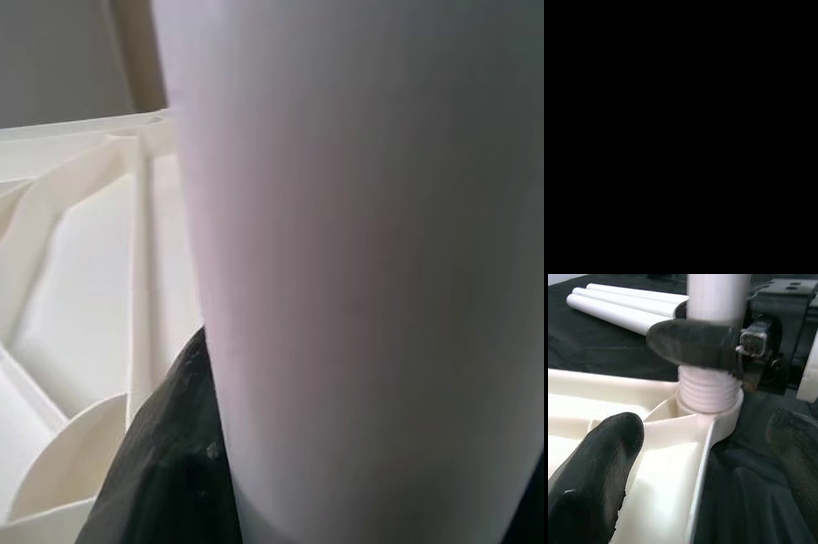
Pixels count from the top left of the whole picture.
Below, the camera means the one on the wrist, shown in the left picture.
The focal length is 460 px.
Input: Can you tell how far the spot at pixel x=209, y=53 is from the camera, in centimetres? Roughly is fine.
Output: Maybe 5 cm.
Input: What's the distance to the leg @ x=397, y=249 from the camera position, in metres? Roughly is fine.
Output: I'd say 0.05 m.
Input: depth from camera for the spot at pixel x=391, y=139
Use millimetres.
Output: Somewhere near 44 mm.
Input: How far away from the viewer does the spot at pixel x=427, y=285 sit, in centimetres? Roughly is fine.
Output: Estimated at 5 cm.
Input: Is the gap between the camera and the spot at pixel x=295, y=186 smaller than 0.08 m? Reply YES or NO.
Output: YES.
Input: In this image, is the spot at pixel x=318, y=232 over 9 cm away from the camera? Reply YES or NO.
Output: NO.
